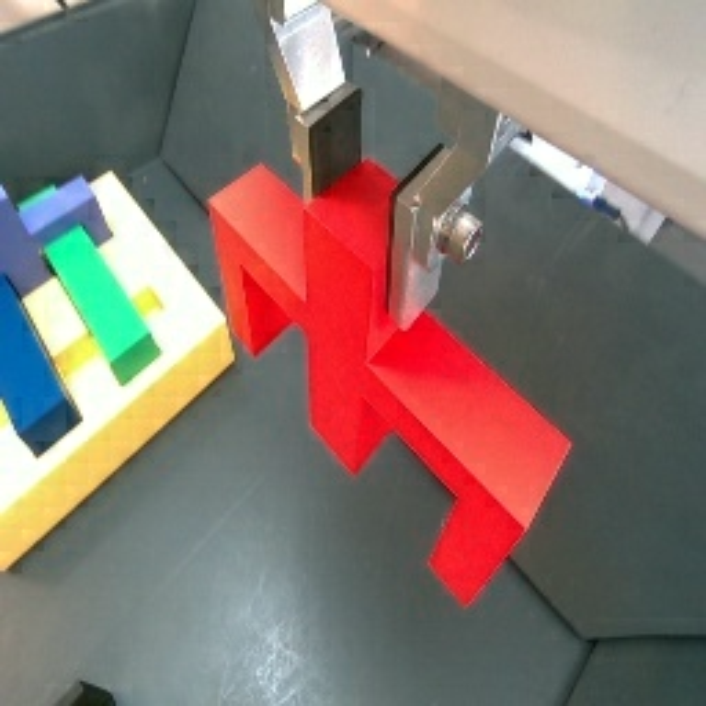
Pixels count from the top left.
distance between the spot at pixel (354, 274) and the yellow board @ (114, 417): 30.1 centimetres
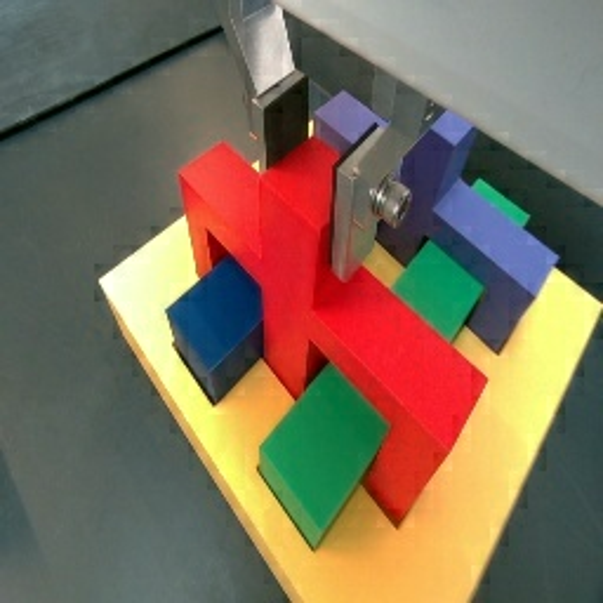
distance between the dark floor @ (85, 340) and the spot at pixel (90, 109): 21.6 centimetres
